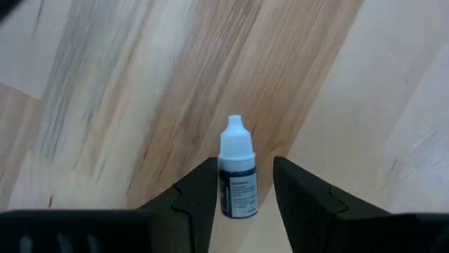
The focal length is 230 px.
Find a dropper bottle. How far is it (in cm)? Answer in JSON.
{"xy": [237, 178], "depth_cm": 9.8}
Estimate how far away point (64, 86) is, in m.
0.118
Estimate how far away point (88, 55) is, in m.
0.115
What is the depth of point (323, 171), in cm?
12.3
